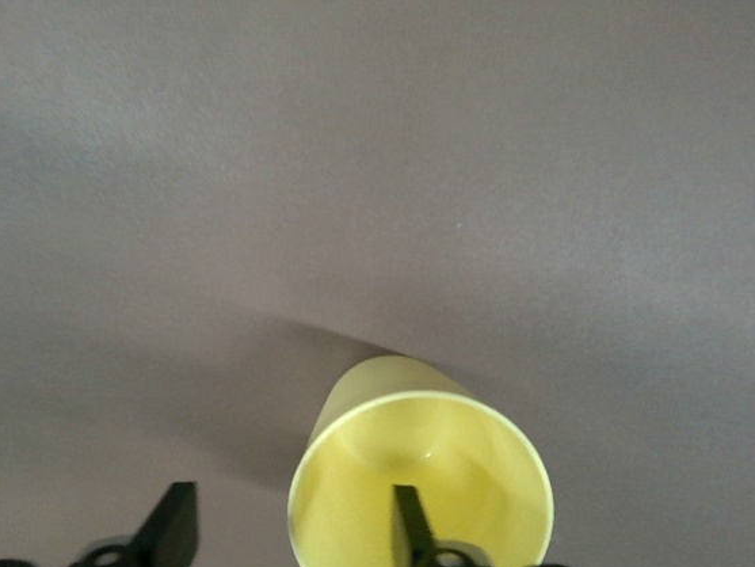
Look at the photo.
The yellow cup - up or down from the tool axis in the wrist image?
Up
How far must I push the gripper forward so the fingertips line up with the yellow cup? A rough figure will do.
0.06 m
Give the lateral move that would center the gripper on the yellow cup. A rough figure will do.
Right: 0.04 m
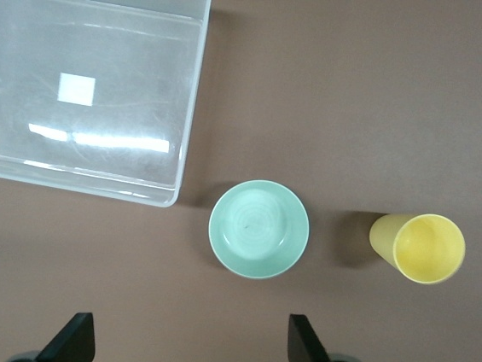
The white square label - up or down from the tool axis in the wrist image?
Up
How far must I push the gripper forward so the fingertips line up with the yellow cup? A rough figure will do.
0.24 m
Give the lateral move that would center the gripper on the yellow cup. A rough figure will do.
Right: 0.27 m
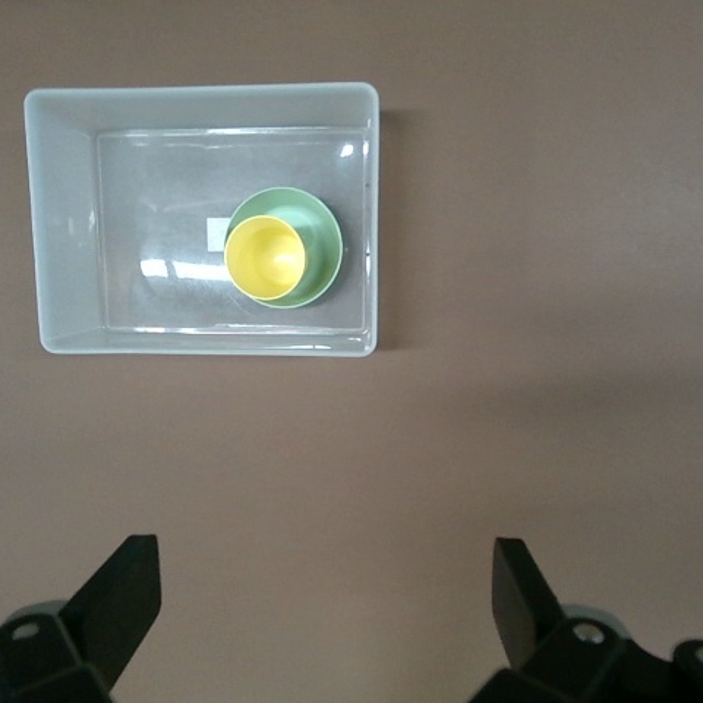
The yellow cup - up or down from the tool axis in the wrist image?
Up
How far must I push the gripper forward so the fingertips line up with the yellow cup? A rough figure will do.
0.39 m
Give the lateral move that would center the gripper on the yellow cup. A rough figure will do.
Left: 0.08 m
